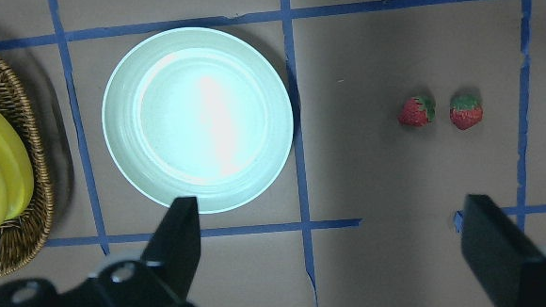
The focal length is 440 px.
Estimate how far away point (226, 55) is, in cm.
44.0
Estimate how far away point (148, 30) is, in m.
0.449
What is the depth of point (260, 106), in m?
0.456
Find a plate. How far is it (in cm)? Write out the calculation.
Location: (198, 117)
Edge pixels: (104, 100), (291, 138)
Size in the image = sqrt((291 - 104)**2 + (138 - 100)**2) = 191 px
Actual size ~ 19.3 cm
Depth = focal length * actual size / size in the image = 440 * 19.3 / 191 = 44.5 cm
